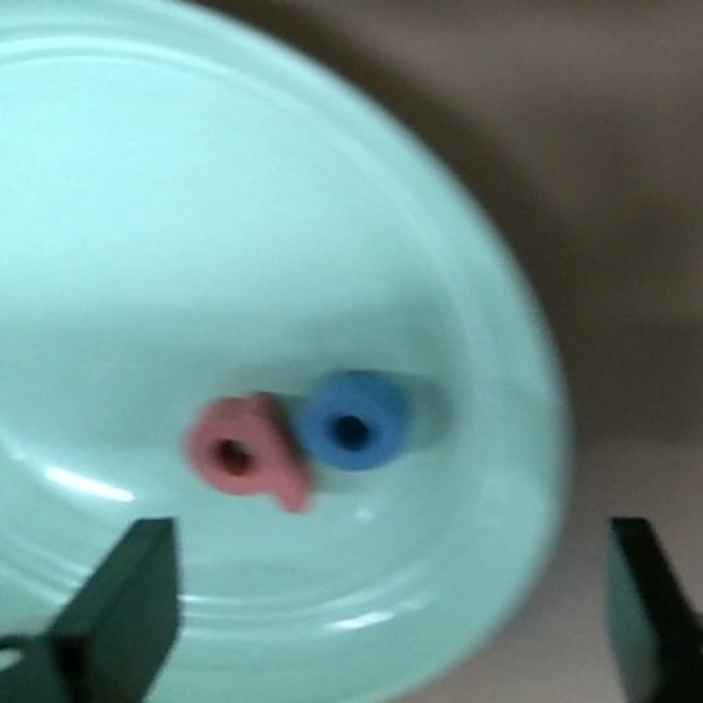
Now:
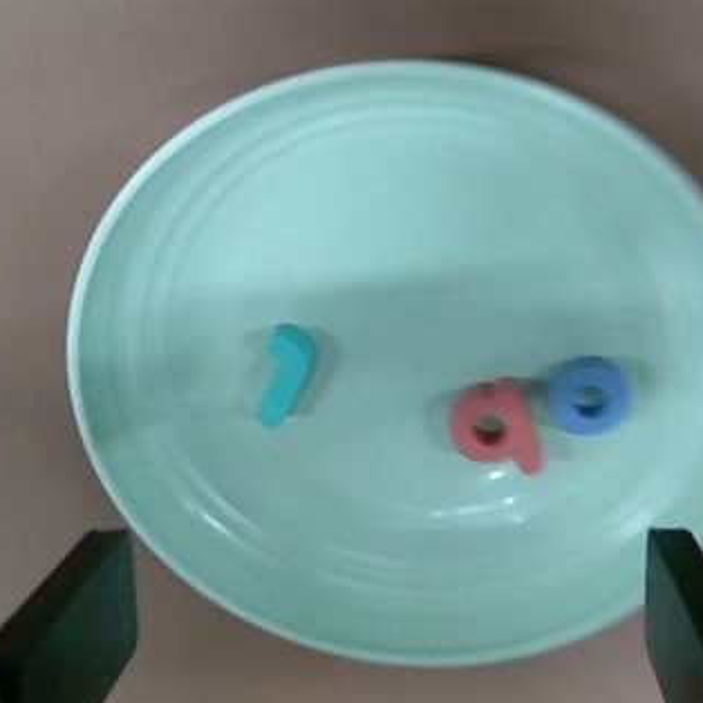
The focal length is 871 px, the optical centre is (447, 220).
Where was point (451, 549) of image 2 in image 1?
[213, 581]
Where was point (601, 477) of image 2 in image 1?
[385, 516]
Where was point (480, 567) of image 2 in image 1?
[246, 605]
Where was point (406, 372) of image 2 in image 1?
[142, 374]
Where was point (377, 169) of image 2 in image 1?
[69, 120]
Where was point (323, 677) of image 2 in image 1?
hidden
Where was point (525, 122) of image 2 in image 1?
[235, 67]
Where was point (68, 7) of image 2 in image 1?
out of view
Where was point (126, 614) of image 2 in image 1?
on the gripper
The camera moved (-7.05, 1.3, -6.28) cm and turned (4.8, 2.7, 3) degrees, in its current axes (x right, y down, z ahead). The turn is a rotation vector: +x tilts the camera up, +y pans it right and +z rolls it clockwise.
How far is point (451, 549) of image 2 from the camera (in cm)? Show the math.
Same point in image 1: (213, 581)
Lens distortion: small
Without the rotation = (213, 581) rotated by (-4.8, -2.7, -3) degrees = (180, 689)
Parallax in x = 180 − 451 = -271 px
Pixels from centre = 180 − 447 = -267 px
Depth = (focal length × move right − pixels from centre × move ahead) ÷ parallax = (871 × (-7.05) − (-267) × (-6.28)) ÷ (-271) = (-6140.55 − 1676.76) ÷ (-271) = -7817.31 ÷ (-271) = 28.8 cm
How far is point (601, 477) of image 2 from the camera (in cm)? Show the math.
Same point in image 1: (385, 516)
Lens distortion: small
Without the rotation = (385, 516) rotated by (-4.8, -2.7, -3) degrees = (359, 605)
Parallax in x = 359 − 601 = -242 px
Pixels from centre = 359 − 447 = -88 px
Depth = (focal length × move right − pixels from centre × move ahead) ÷ parallax = (871 × (-7.05) − (-88) × (-6.28)) ÷ (-242) = (-6140.55 − 552.64) ÷ (-242) = -6693.19 ÷ (-242) = 27.7 cm
